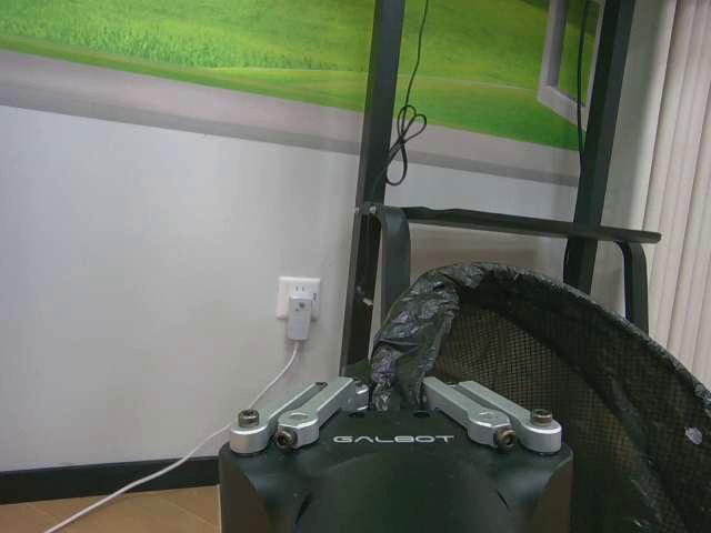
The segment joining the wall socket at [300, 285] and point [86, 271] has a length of thirty-nine centimetres.
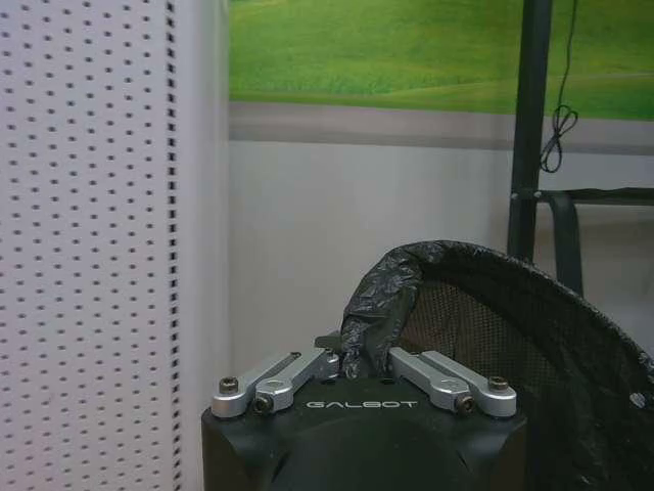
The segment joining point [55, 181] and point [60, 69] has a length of ten centimetres.
